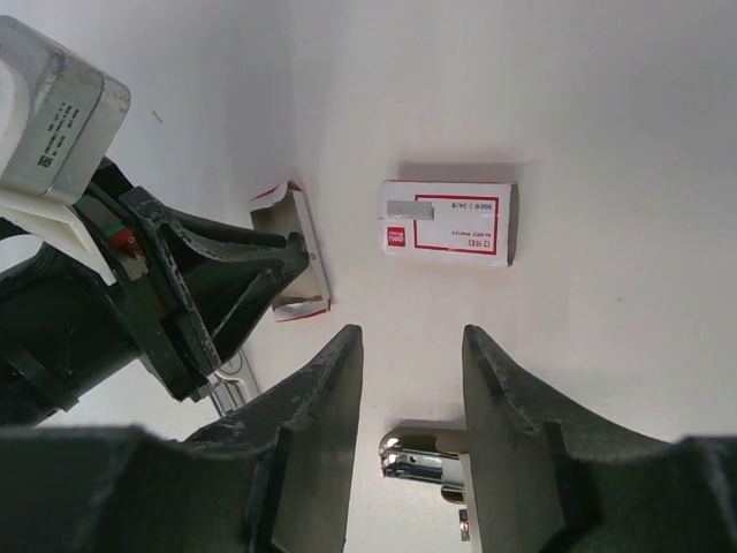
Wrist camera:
[request] How far into the scene is the spot at pixel <627, 28>, counting from the camera? Give it in inches.
[reply] About 7.8 inches.
[request] What's the depth of the spot at pixel <521, 126> in this frame? Give it in inches.
[reply] About 8.9 inches.
[request] Between the spot at pixel <53, 145> and the spot at pixel <567, 339>, which is nearer the lens?
[reply] The spot at pixel <53, 145>.
[request] Roughly how far is the spot at pixel <627, 28> from the spot at pixel <567, 339> in the actual scene? Give it in inches.
[reply] About 5.4 inches.
[request] Estimate depth: the spot at pixel <235, 48>. Give it in inches.
[reply] About 12.5 inches.
